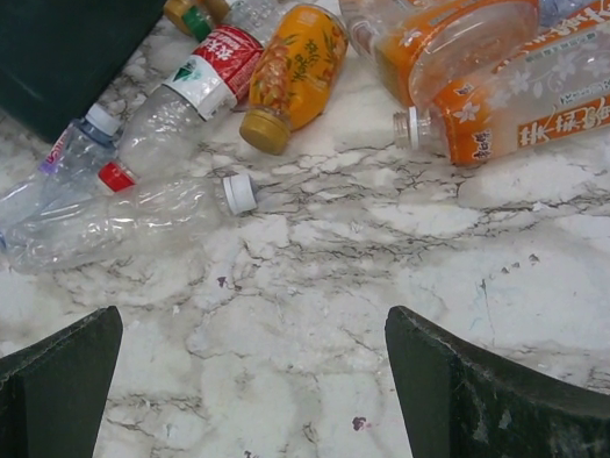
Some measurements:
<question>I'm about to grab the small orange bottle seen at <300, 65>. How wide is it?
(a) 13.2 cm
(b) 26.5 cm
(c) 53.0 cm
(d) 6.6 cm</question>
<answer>(d)</answer>
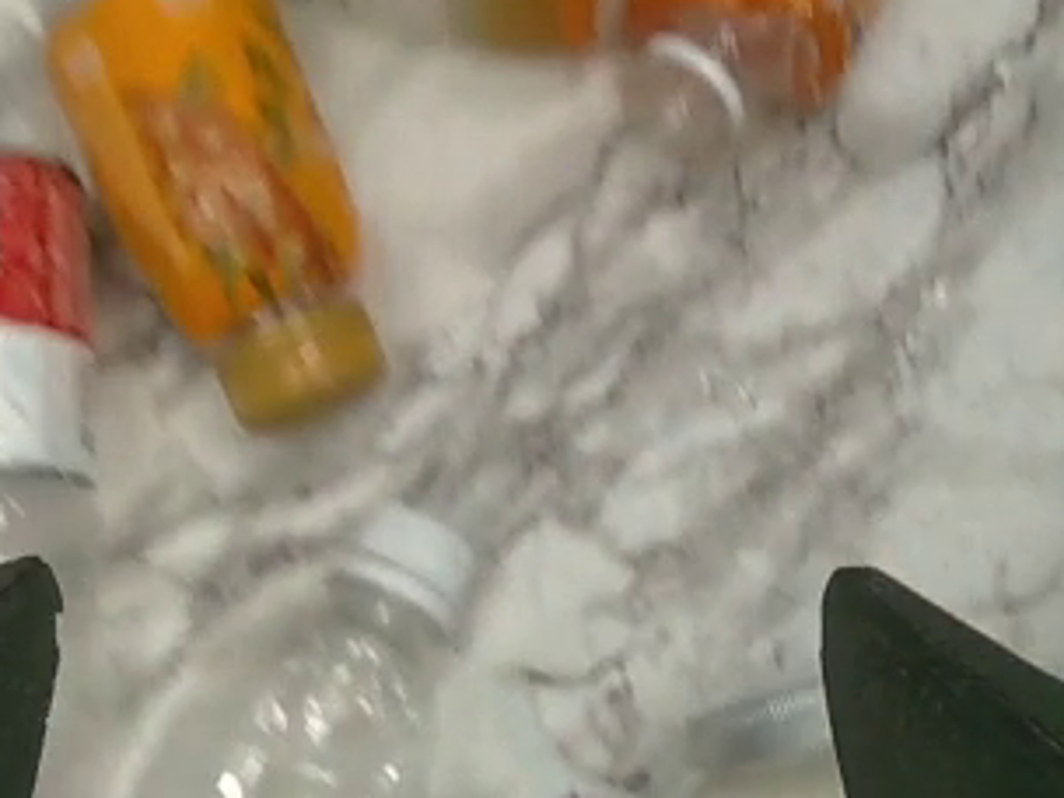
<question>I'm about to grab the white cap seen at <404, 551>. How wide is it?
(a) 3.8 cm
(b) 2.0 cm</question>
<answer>(b)</answer>
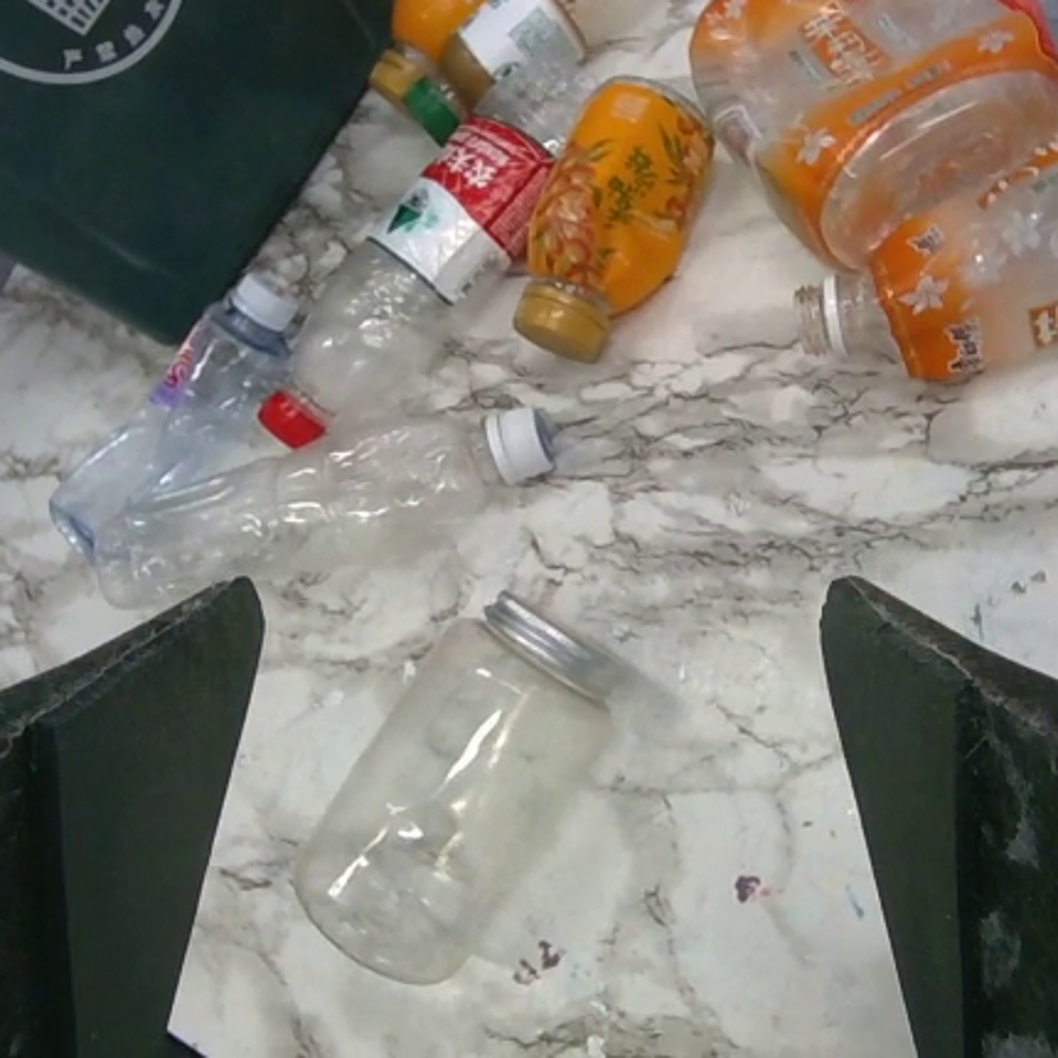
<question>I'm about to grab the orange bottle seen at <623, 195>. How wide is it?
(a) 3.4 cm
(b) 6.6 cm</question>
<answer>(b)</answer>
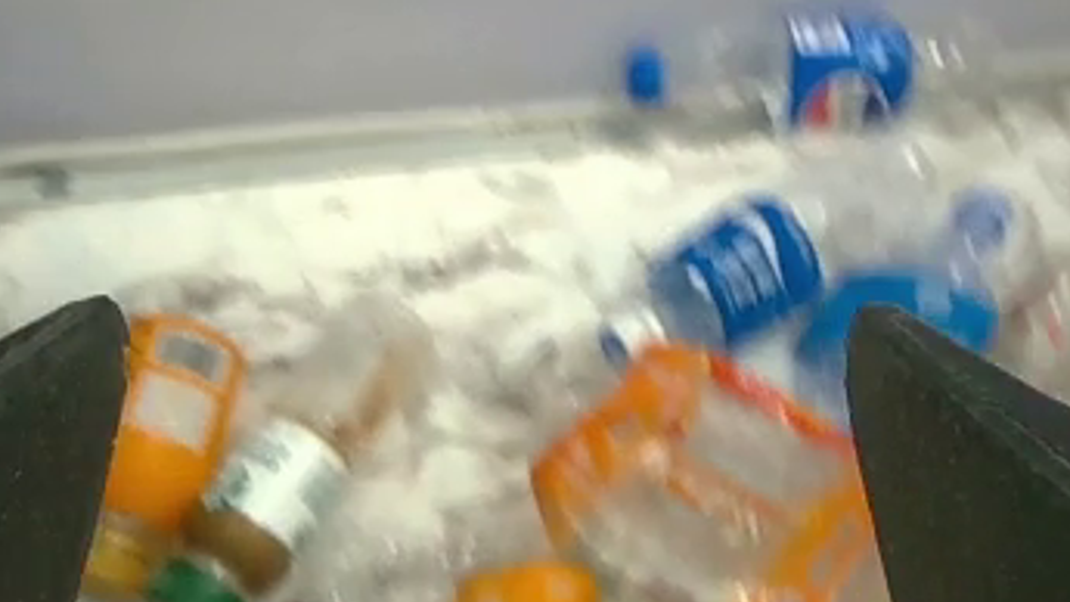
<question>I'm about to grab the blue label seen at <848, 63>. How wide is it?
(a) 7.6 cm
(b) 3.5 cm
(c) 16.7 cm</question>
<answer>(a)</answer>
